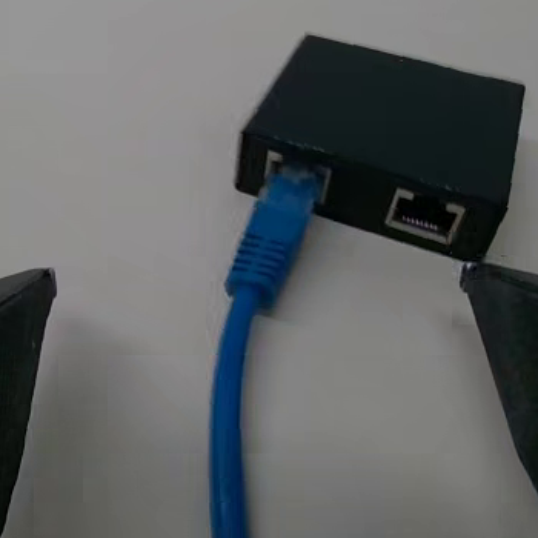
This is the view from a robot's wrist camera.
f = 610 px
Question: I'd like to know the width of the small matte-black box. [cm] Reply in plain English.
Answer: roughly 5.6 cm

